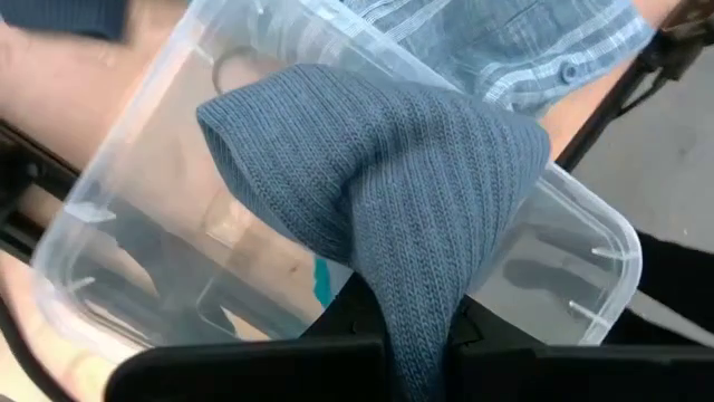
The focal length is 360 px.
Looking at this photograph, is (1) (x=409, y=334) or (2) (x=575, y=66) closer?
(1) (x=409, y=334)

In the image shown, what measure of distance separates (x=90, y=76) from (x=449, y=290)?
334mm

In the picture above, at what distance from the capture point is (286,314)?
0.326 meters

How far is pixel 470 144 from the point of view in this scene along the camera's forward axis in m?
0.088

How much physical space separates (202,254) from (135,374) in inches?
11.78

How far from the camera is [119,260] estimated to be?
0.297 meters

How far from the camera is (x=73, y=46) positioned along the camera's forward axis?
27.9 centimetres

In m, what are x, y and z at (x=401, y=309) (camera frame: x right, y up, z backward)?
(0.008, -0.021, -0.072)

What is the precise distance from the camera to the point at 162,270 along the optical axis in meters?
0.307

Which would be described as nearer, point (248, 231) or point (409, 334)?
point (409, 334)

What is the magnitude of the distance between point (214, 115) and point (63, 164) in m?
0.285

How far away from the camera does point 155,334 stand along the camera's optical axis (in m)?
0.303

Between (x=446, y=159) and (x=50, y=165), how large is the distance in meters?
0.306

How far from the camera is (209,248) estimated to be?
312 millimetres

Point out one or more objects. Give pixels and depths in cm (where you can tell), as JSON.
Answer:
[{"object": "teal cloth", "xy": [413, 180], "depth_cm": 8.4}, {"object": "clear bin", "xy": [580, 257]}]

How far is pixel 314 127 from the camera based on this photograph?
9.0 centimetres

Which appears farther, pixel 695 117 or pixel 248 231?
pixel 695 117

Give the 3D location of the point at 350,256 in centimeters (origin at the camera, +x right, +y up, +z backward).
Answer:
(-0.2, -1.3, -9.1)
